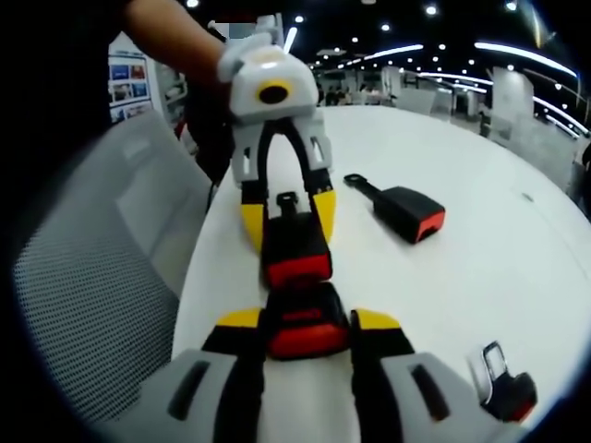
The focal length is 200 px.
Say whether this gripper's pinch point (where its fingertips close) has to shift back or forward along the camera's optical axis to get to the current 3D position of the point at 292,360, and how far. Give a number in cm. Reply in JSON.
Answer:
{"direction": "back", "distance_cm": 2.0}

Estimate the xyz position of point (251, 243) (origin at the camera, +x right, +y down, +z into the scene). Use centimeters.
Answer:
(-5.3, 1.6, 19.9)

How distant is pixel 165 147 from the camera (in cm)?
23.3

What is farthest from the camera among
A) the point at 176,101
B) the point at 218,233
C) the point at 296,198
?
the point at 176,101

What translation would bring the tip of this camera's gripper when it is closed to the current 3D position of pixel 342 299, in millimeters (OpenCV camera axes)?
(26, -8, 13)

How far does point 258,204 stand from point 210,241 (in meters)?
0.086

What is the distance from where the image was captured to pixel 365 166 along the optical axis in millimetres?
322

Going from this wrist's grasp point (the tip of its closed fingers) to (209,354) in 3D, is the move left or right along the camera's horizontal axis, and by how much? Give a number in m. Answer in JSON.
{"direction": "left", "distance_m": 0.042}

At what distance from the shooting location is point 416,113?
104.5 cm

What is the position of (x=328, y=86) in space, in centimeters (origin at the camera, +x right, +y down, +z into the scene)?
(82.1, -442.6, 492.1)

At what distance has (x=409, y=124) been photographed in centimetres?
68.0

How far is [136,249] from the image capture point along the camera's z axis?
0.486ft

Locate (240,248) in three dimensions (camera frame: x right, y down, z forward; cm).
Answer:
(-6.4, 2.2, 19.5)

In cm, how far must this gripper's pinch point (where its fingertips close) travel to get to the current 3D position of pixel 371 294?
5.2

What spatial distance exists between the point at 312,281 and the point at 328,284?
0.016 metres

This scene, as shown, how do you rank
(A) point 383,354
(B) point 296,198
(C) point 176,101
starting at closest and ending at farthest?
(A) point 383,354, (B) point 296,198, (C) point 176,101

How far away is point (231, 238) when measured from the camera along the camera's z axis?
21.0cm

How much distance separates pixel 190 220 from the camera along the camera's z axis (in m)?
0.250

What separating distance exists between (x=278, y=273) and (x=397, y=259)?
0.346 feet

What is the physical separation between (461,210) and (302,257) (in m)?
0.229

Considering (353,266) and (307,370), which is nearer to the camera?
(307,370)

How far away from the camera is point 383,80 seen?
166.38 inches

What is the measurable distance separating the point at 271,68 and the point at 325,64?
6771 millimetres

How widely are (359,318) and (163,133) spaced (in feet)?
1.164

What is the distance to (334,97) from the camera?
15.860 feet

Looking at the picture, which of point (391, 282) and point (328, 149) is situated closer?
point (391, 282)

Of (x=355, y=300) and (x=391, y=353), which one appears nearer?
(x=391, y=353)
